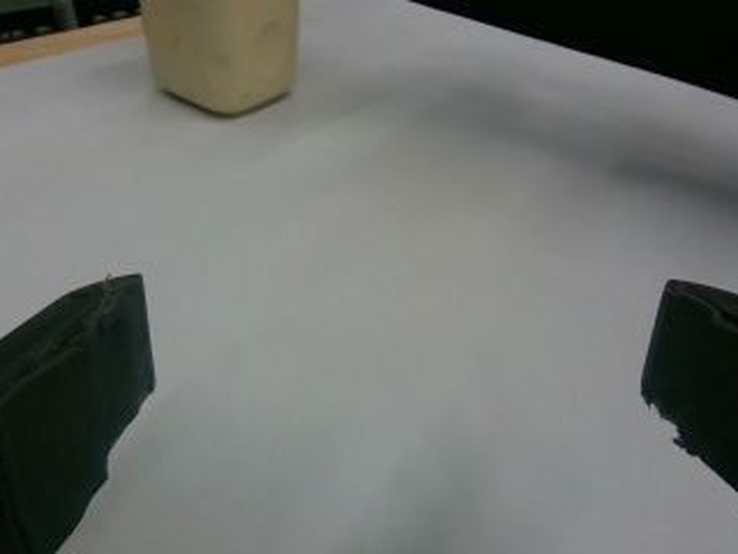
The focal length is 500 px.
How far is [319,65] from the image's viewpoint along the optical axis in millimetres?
426

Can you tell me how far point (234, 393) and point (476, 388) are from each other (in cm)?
9.4

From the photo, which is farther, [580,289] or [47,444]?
[580,289]

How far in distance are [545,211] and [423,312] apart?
124 millimetres

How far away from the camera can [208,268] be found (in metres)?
0.228

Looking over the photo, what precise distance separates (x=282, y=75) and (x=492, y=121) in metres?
0.162

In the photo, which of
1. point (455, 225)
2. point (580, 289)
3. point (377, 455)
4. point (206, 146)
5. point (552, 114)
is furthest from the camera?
point (552, 114)

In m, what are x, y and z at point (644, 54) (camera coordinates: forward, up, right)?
(0.556, 0.244, 0.302)

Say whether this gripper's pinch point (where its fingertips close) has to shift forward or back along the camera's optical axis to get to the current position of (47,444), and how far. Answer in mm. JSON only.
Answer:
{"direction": "back", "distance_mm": 53}

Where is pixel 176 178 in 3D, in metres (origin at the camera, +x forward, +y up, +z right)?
(0.277, 0.055, -0.108)

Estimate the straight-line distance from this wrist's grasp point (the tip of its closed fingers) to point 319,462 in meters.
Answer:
0.080

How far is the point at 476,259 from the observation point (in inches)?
10.26

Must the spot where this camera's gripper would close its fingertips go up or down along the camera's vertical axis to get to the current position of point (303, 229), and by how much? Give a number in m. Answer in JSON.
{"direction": "up", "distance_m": 0.032}

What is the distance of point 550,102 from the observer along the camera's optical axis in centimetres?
43.3

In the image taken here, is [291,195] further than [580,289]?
Yes

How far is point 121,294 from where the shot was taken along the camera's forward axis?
0.253 ft

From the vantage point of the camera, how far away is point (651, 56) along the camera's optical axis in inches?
21.80

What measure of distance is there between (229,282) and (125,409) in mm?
149

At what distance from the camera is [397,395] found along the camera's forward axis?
7.56 inches

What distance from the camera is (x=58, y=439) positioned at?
6.3cm

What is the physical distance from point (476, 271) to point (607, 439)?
0.316ft

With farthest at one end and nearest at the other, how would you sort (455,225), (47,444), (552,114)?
(552,114) → (455,225) → (47,444)

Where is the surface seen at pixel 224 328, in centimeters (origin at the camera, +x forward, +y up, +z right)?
(20.4, -2.1, -5.9)

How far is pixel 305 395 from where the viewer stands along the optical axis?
186mm

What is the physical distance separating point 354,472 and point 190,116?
26.6 centimetres

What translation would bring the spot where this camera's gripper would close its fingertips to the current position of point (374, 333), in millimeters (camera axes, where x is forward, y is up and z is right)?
(100, -17, -3)

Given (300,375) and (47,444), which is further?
(300,375)
